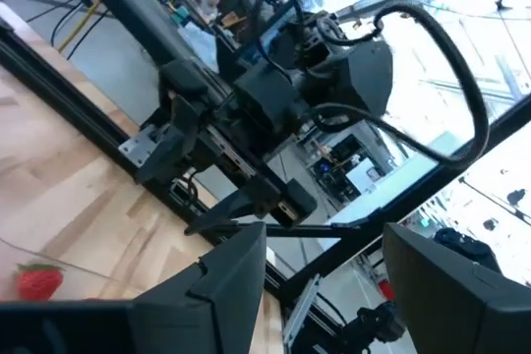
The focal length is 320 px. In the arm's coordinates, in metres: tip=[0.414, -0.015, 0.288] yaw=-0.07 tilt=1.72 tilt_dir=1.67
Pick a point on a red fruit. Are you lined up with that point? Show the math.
Red fruit: at (39, 279)
Going straight down, the gripper lands: below the image
Gap right in the image ≈ -0.091 m
Gap up in the image ≈ 0.166 m
Image right, in the arm's axes = (cos(yaw), sin(yaw)) = (cos(-0.07), sin(-0.07)) = (0.998, -0.070)
Image up, in the arm's axes = (-sin(yaw), cos(yaw)) = (0.070, 0.998)
Move = gap right × image right + gap up × image up = -0.091 × (0.998, -0.070) + 0.166 × (0.070, 0.998) = (-0.079, 0.172) m
Target = tip + move = (0.414, -0.015) + (-0.079, 0.172) = (0.335, 0.157) m
Length of the move = √((-0.079)² + 0.172²) = 0.189 m
Lined up (within 0.02 m)? 0.189 ≥ 0.02, so no
